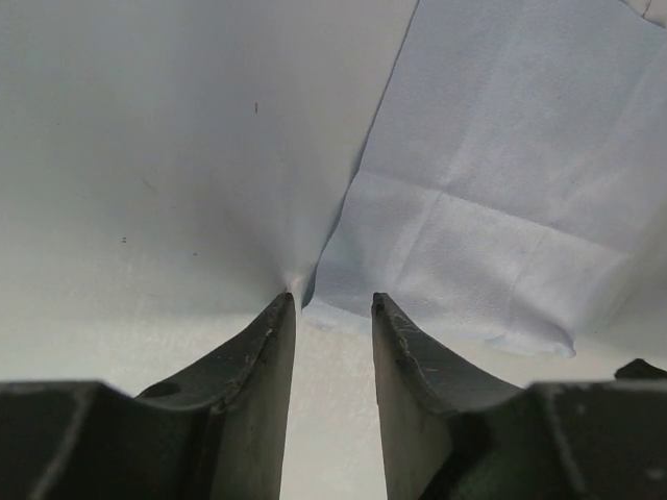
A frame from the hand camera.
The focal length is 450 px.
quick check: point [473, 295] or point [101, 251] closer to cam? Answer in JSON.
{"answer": "point [101, 251]"}
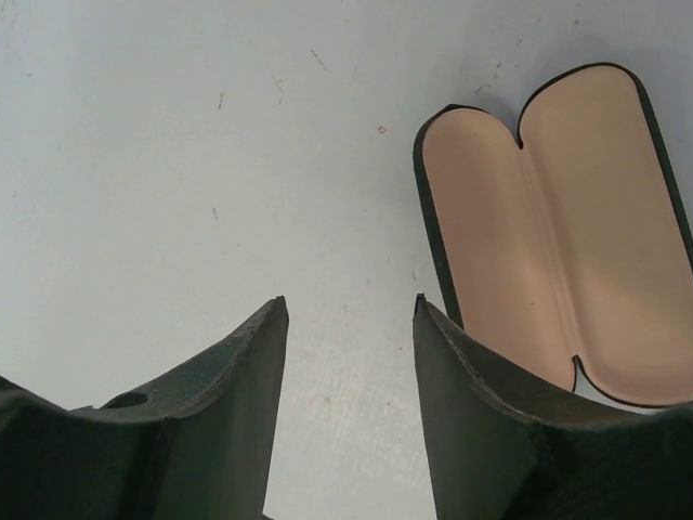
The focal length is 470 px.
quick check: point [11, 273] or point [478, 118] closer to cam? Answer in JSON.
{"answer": "point [478, 118]"}
